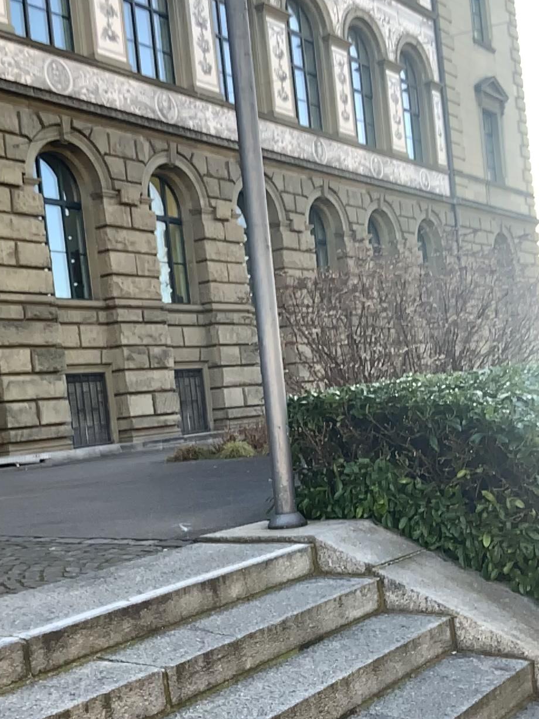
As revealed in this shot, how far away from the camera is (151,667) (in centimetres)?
303

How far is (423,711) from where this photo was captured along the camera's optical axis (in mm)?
3176

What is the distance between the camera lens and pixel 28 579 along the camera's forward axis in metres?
3.96

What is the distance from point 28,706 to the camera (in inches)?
104

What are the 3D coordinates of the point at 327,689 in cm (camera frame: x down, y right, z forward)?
(113, 20, 316)

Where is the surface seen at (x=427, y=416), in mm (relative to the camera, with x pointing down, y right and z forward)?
(291, 795, 4736)

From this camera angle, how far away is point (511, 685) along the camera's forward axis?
353 cm

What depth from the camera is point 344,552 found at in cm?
437

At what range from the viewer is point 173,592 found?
359 centimetres

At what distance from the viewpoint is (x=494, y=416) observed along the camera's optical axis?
14.8 ft

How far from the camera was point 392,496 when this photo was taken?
4.78 m
